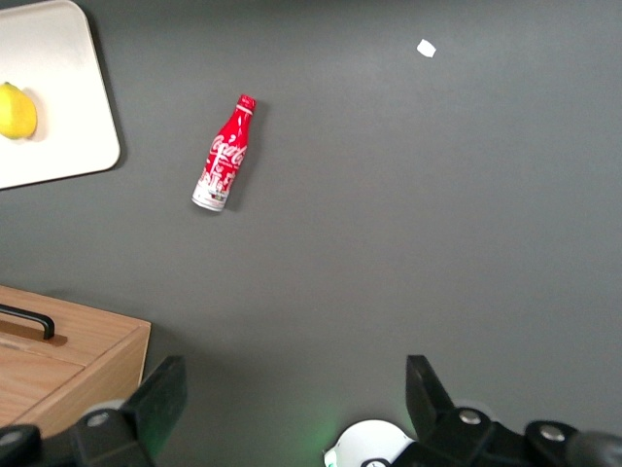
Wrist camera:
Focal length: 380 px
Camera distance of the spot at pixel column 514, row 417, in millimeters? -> 703
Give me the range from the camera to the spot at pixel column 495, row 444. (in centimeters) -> 8.9
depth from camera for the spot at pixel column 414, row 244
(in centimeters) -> 65.6
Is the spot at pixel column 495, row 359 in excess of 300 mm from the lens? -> yes
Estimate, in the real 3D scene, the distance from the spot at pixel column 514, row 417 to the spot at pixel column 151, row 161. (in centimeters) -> 81.3
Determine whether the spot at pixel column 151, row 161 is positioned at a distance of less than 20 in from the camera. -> no
